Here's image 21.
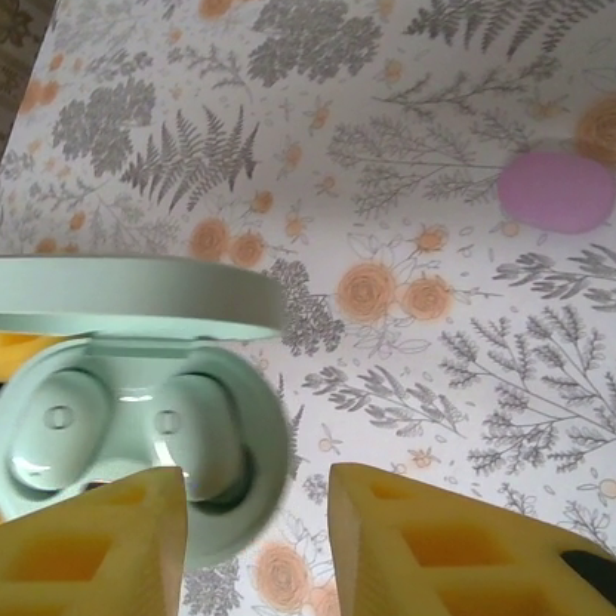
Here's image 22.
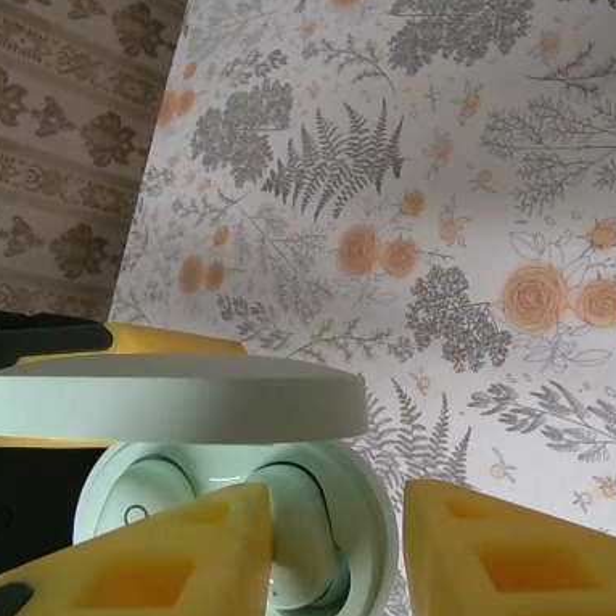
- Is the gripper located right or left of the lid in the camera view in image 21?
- Right.
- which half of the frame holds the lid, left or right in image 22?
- Left.
